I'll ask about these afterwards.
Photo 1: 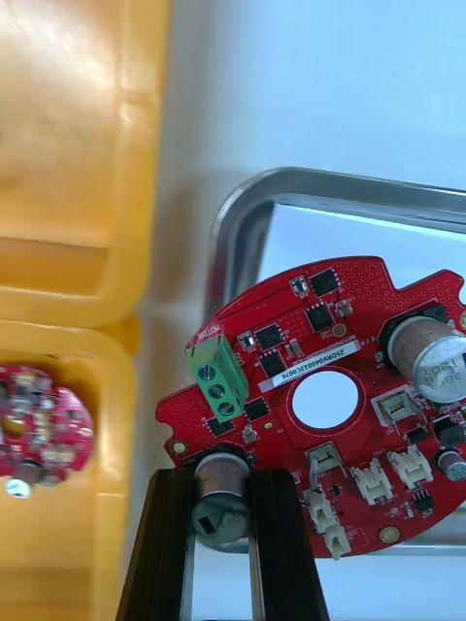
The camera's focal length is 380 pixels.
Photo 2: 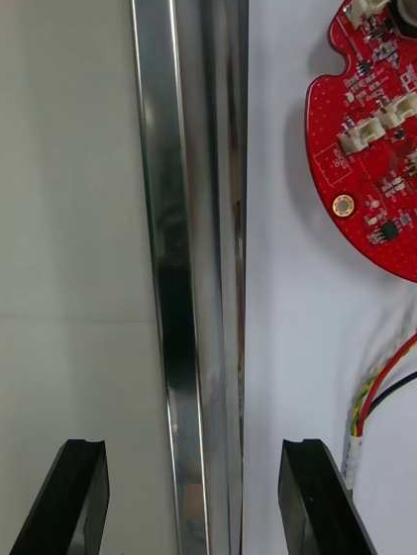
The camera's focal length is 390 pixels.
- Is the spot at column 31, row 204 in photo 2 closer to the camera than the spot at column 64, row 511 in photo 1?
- Yes
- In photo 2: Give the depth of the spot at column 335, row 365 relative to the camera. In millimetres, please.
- About 139 mm
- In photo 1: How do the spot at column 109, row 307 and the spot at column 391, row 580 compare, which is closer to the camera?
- The spot at column 109, row 307
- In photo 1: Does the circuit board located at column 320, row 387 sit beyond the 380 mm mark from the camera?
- No
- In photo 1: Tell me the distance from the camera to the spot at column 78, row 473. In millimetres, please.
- About 268 mm
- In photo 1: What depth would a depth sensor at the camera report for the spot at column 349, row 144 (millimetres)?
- About 210 mm
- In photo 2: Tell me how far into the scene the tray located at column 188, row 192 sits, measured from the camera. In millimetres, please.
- About 93 mm
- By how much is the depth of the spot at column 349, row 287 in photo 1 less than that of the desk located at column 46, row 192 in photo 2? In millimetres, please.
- 28 mm
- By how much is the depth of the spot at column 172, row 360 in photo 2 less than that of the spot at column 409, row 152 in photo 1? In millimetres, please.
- 103 mm
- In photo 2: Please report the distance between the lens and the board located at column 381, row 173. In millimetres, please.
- About 105 mm
